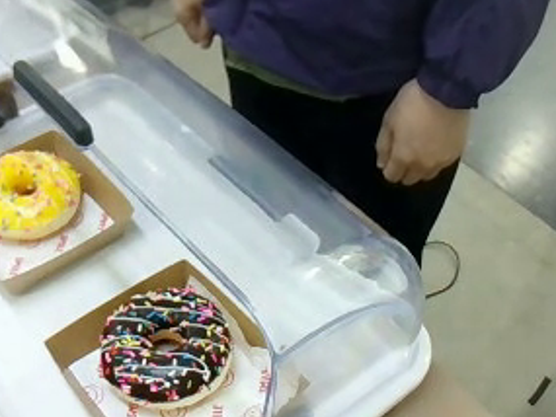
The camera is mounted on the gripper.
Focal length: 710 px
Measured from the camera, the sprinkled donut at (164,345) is 47.8 cm away.
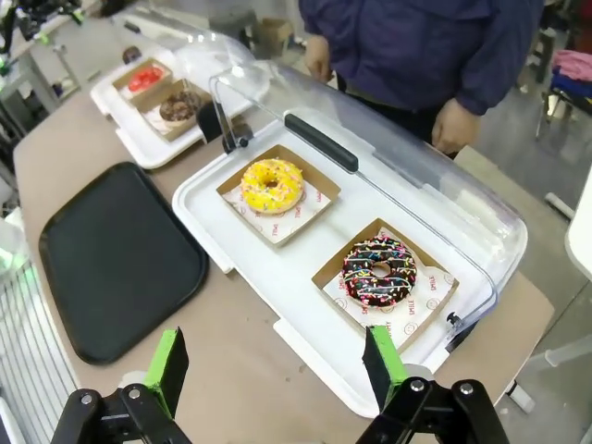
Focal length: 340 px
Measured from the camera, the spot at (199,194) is 53.0 cm away.
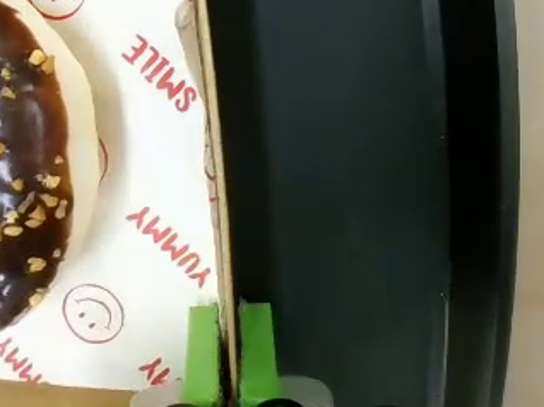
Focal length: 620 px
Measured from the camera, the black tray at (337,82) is 14.2 cm away.
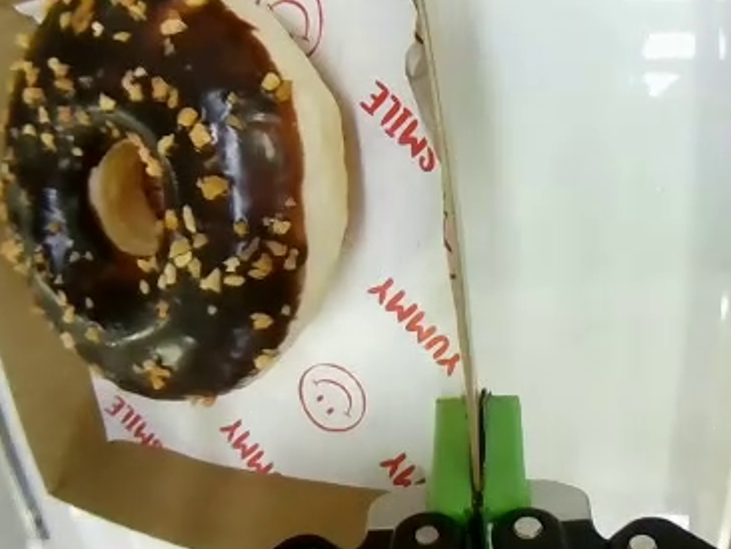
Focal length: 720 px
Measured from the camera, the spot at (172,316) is 14.2 cm away.
